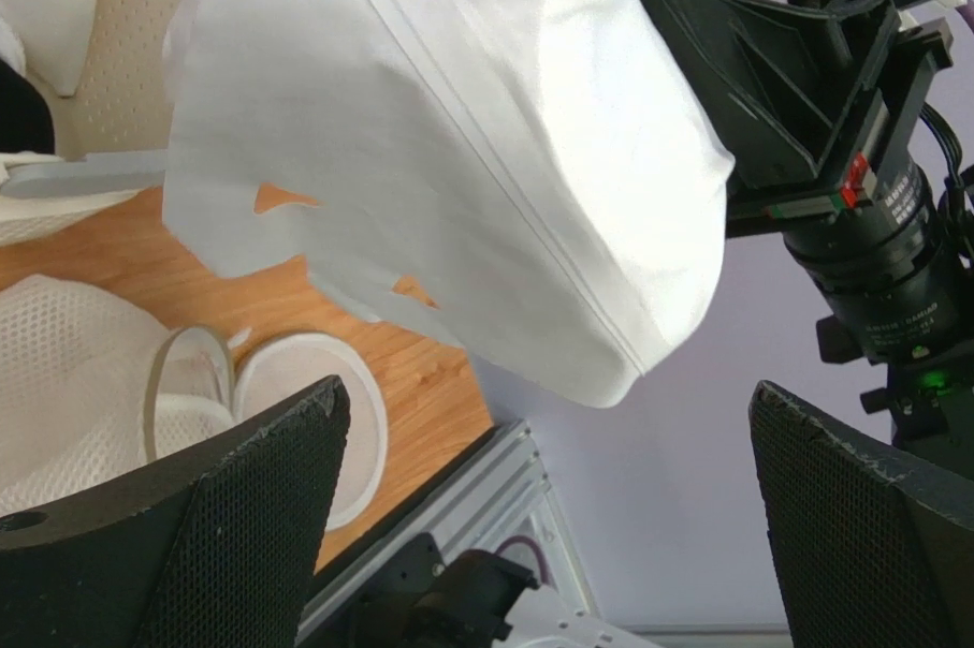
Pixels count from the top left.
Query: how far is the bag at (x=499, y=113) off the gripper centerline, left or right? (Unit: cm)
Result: left: 1.0 cm
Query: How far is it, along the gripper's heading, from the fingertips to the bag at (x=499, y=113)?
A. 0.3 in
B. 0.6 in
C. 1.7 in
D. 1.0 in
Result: C. 1.7 in
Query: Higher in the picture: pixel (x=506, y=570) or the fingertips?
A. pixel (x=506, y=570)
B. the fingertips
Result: B. the fingertips
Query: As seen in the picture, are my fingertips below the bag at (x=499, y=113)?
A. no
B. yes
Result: B. yes
